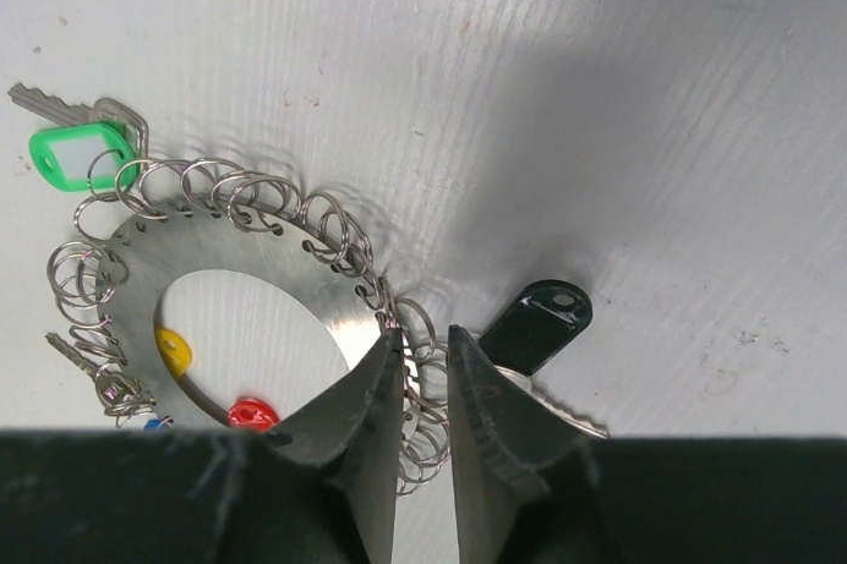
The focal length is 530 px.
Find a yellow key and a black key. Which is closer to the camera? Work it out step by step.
Yellow key: pixel (173, 348), depth: about 22.4 cm
Black key: pixel (534, 326), depth: about 16.3 cm
Depths: 16.3 < 22.4
Closer: black key
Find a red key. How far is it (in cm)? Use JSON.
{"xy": [252, 414], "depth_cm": 22.9}
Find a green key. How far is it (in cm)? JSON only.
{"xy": [75, 157], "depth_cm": 18.3}
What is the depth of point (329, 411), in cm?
8.6
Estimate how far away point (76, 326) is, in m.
0.221
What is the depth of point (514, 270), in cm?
16.1
